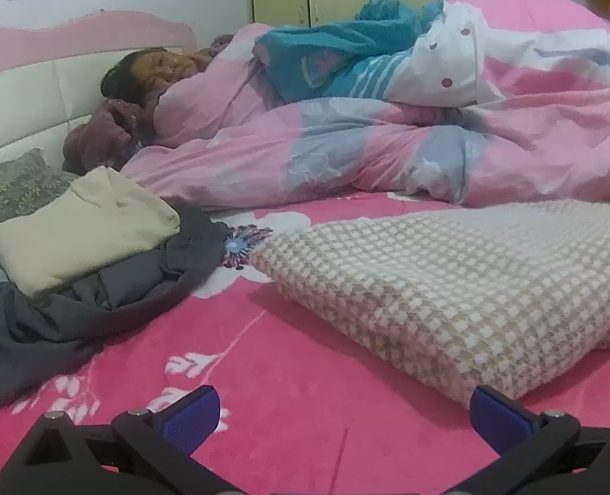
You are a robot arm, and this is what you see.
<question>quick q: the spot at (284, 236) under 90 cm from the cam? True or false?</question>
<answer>true</answer>
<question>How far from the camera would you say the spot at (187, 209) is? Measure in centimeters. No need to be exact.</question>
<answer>about 59 cm</answer>
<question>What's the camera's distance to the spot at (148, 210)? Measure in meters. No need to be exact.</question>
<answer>about 0.56 m</answer>
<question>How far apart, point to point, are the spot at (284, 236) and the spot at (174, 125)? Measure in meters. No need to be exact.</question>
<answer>about 0.65 m</answer>
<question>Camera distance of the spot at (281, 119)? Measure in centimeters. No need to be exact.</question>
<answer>about 78 cm</answer>
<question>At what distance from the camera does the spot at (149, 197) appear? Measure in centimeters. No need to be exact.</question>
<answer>about 57 cm</answer>
